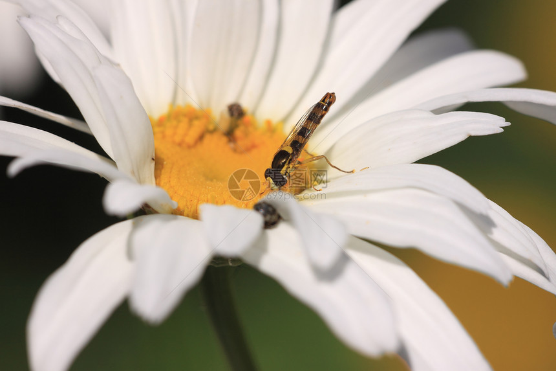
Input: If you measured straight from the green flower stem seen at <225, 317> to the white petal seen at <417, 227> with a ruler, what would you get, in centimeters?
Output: 2.1 centimeters
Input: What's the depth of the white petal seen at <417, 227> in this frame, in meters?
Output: 0.072 meters
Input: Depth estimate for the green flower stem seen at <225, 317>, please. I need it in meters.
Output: 0.081 meters
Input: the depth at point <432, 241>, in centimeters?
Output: 7.1 centimeters
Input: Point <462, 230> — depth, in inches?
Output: 2.8 inches
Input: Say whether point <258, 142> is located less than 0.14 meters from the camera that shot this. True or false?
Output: true
